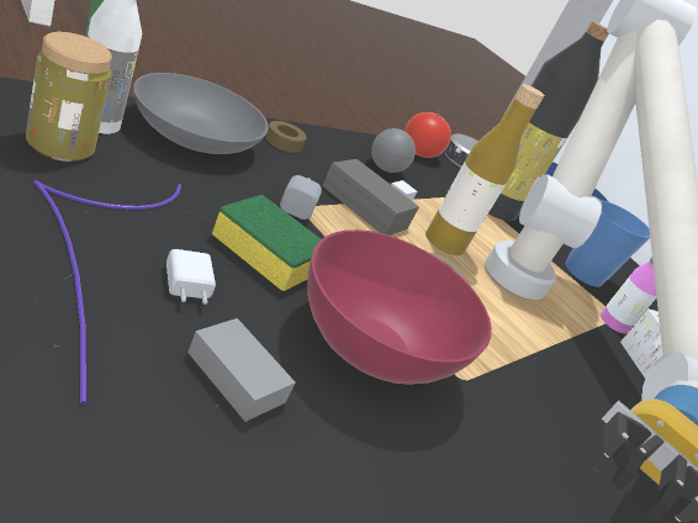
The cup at 608,246 — depth? Use centimeters. Just the number.
Answer: 92.1
How do the bowl at 199,114 and the sponge at 266,239 compare, which is closer to the camera?
Answer: sponge
How far back from the lens is the spot at 80,291? Use centimeters. Just the number.
Answer: 54.0
